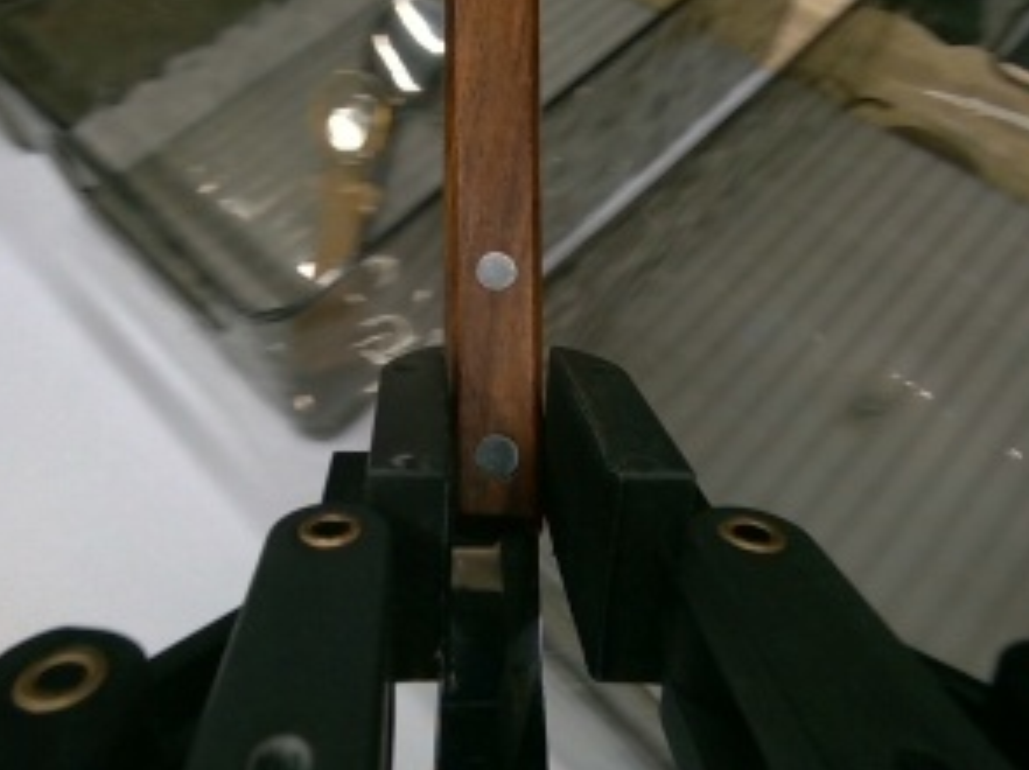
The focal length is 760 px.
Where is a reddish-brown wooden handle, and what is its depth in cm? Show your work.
Location: (495, 341)
Endpoints: (449, 240), (537, 239)
Span in the image = √((537 - 449)² + (240 - 239)²) = 88 px
Actual span ≈ 1.1 cm
Distance = focal length · actual span / span in the image = 760 · 1.1 / 88 = 9.5 cm
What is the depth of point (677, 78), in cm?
25.7
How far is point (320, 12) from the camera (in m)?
0.34
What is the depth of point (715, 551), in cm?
6.6
